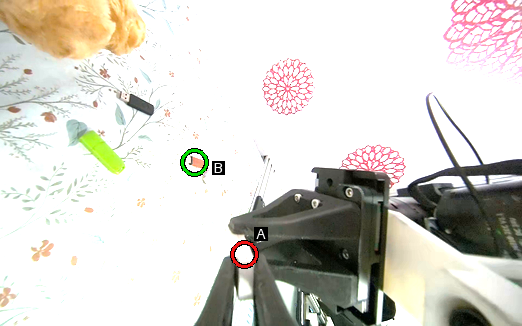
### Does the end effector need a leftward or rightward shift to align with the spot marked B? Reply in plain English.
Confirmed: left.

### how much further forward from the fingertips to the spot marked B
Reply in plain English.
264 millimetres ahead.

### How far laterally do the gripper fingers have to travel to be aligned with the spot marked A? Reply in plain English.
For the spot marked A: 2 millimetres to the left.

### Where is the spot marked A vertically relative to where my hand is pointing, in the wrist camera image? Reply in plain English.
The spot marked A is 8 millimetres up.

